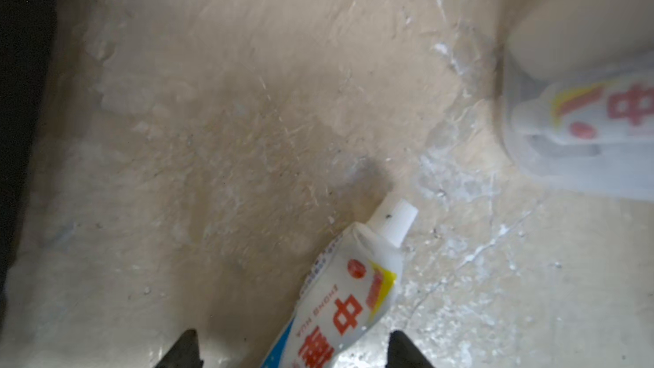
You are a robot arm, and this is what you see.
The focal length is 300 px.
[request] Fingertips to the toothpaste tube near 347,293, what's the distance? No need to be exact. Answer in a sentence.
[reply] The distance separating the toothpaste tube near 347,293 from the fingertips is 1 inch.
